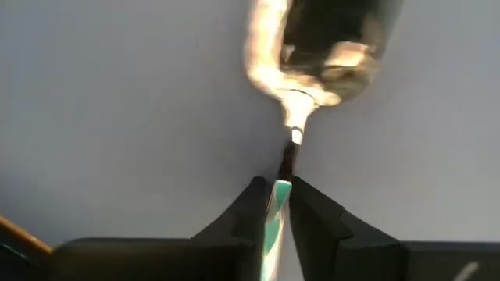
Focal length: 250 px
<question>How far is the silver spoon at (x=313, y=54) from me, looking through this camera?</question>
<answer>0.075 meters.</answer>
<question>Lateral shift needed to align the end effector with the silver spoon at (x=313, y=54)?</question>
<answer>Right by 0.008 meters.</answer>
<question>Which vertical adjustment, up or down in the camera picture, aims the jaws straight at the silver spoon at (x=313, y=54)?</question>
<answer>Up.</answer>
